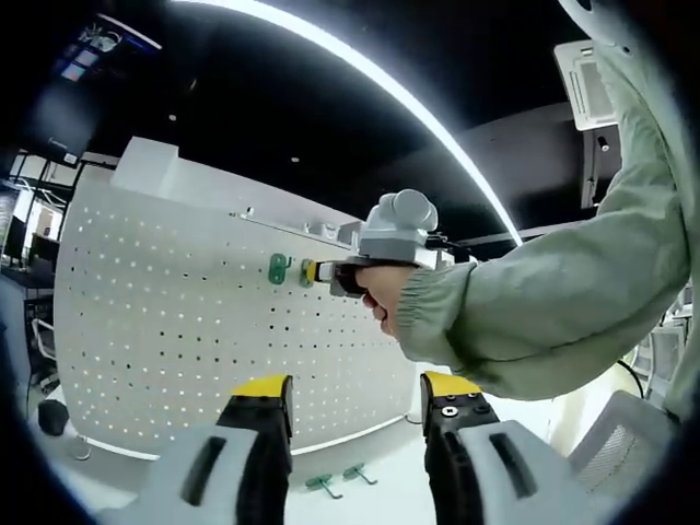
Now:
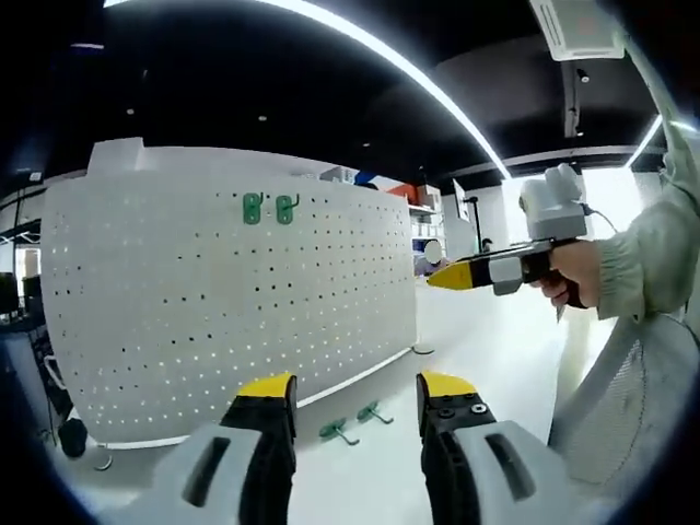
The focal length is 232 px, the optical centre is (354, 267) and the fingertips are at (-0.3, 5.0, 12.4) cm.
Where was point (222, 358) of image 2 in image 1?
[214, 386]
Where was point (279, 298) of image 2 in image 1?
[275, 338]
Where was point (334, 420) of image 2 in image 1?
[320, 474]
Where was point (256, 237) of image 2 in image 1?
[263, 275]
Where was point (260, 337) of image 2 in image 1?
[254, 372]
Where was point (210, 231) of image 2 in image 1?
[220, 259]
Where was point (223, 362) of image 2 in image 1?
[215, 390]
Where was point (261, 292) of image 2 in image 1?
[259, 329]
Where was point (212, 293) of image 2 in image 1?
[213, 320]
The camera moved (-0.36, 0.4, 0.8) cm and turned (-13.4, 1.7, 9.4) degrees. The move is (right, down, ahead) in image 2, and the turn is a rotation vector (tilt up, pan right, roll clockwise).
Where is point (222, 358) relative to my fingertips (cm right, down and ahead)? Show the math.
Match in image 1: (214, 386)
Lens distortion: too large to triangulate
Depth ≈ 25.2 cm
Right of the camera ≈ -17.3 cm
Down from the camera ≈ 11.9 cm
Offset = (right, down, depth) − fingertips = (-17.3, 11.9, 25.2) − (-0.3, 5.0, 12.4) = (-17.0, 6.9, 12.8) cm
Between the fingers? no
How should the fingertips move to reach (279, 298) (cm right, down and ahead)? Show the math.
Match in image 1: (275, 338)
Lens distortion: small
Corrected for the turn = (275, 338) rotated by (13.4, -1.7, -9.4) degrees = (279, 294)
Parallax in y = 294 − 298 = -4 px, too small to triangulate
Depth ≈ 31.4 cm
Right of the camera ≈ -10.6 cm
Down from the camera ≈ 4.3 cm
Offset = (right, down, depth) − fingertips = (-10.6, 4.3, 31.4) − (-0.3, 5.0, 12.4) = (-10.3, -0.7, 19.0) cm
Between the fingers? no
